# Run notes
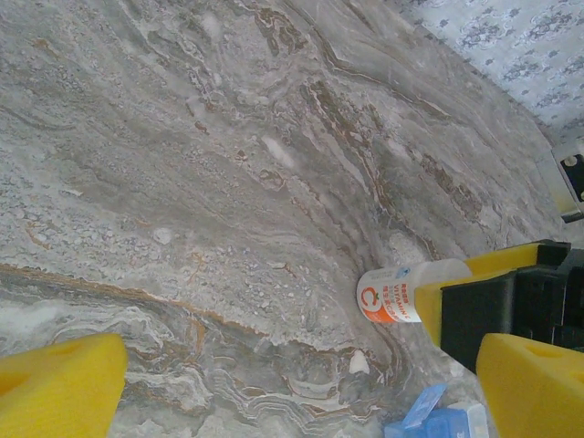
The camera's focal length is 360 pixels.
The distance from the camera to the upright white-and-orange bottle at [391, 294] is 10.4 inches.
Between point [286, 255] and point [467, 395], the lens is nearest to point [286, 255].
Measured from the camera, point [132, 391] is 7.5 inches away.
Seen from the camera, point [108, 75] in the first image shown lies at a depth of 8.8 inches.
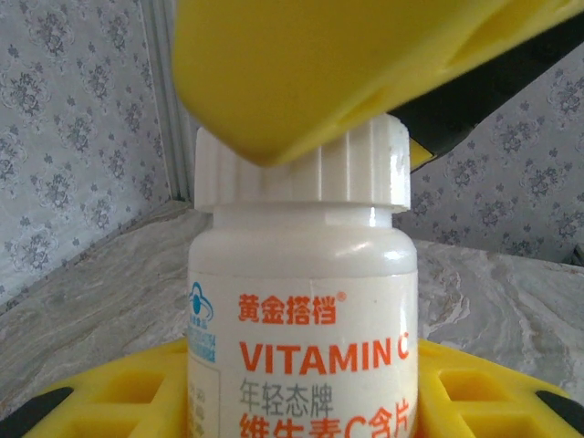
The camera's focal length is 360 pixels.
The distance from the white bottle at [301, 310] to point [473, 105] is 4.1 inches.
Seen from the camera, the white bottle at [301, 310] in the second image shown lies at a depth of 1.9 inches.
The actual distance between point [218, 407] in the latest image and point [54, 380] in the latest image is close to 15.3 inches.
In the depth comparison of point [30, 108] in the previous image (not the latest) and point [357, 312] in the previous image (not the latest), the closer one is point [30, 108] in the previous image (not the latest).
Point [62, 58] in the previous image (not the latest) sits 8.2 inches from the camera.
